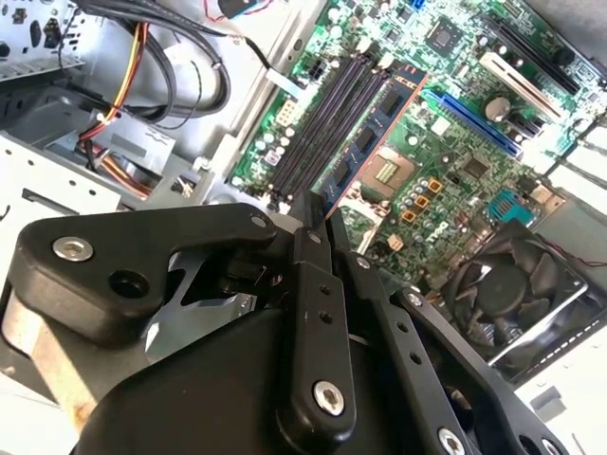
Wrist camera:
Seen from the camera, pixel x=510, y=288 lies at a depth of 282 millimetres.
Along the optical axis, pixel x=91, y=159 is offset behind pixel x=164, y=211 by 190 millimetres.
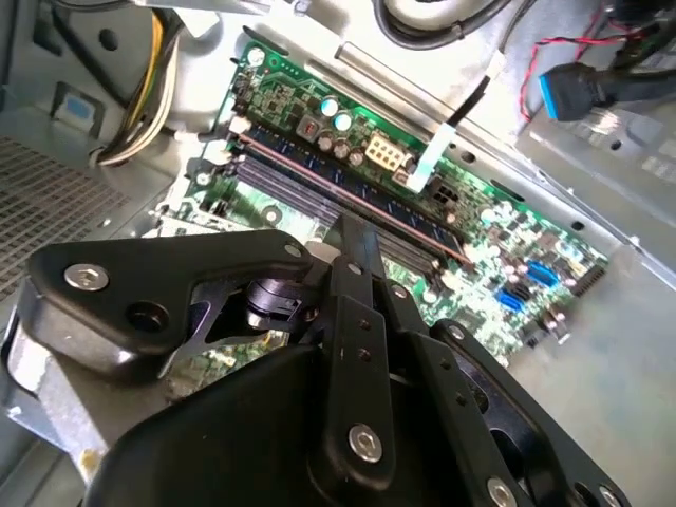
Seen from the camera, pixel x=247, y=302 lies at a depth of 107 millimetres.
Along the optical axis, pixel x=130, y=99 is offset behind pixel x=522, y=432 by 130 millimetres.
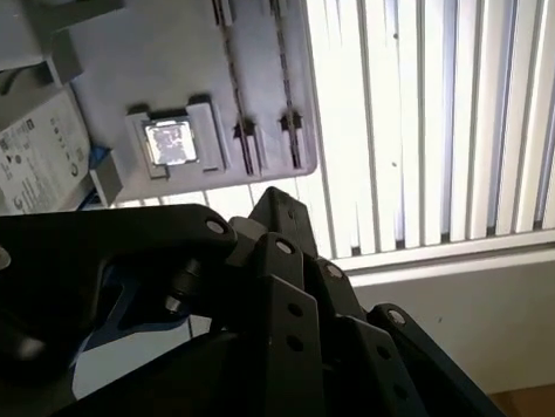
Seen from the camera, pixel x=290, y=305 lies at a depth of 93 millimetres.
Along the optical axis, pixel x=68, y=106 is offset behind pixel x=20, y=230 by 247 millimetres.
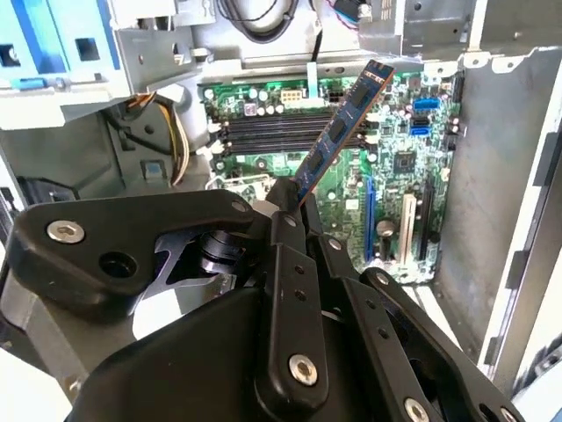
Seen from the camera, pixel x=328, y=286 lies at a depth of 103 millimetres.
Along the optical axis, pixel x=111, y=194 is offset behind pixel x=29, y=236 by 293 millimetres.
